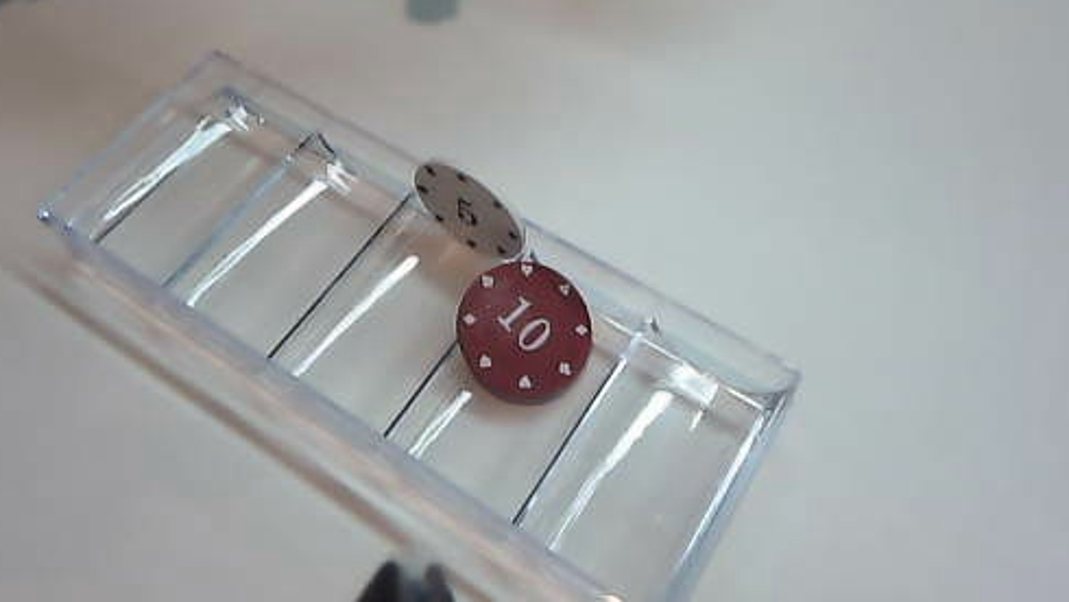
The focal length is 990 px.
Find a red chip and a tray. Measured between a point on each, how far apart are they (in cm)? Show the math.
Red chip: pixel (524, 332), depth ≈ 27.4 cm
Tray: pixel (230, 347), depth ≈ 28.8 cm
Difference in the image plane ≈ 8.5 cm
Depth difference = 28.8 - 27.4 = 1.4 cm
Total distance = √(difference in the image plane² + depth difference²) = √(8.5² + 1.4²) = 8.6 cm
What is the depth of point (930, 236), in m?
0.302
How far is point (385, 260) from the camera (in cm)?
30.4
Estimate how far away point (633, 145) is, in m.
0.326
